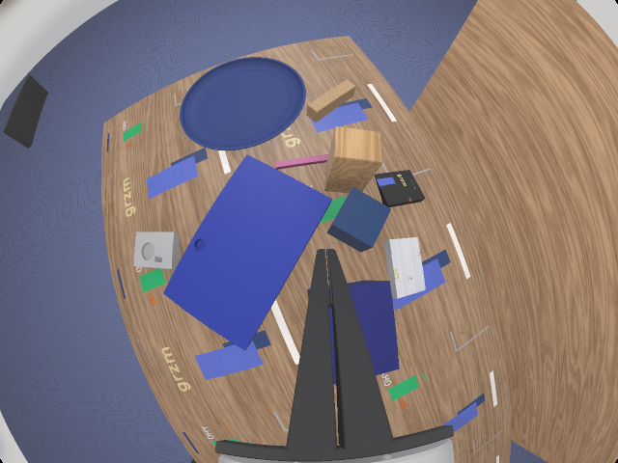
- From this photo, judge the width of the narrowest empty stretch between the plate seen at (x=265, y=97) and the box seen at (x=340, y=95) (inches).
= 0.2
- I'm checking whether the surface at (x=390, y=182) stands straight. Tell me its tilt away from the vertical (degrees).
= 73
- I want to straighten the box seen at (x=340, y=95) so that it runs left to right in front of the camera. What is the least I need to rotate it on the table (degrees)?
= 45
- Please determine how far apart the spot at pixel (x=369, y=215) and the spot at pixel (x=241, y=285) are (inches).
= 6.2
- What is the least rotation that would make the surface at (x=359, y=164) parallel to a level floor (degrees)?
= 89
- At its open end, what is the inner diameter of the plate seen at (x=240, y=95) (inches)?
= 7.3
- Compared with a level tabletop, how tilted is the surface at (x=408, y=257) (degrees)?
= 20
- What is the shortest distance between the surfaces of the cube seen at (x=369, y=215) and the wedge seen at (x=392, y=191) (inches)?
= 0.7
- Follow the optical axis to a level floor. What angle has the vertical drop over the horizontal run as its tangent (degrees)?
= 79
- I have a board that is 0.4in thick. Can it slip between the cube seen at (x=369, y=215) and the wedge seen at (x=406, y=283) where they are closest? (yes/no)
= yes
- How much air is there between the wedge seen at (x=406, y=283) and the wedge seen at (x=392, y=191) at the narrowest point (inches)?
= 1.7
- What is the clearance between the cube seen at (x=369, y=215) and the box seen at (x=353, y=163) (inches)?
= 0.4
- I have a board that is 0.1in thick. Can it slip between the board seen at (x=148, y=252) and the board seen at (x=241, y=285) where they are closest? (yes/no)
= yes
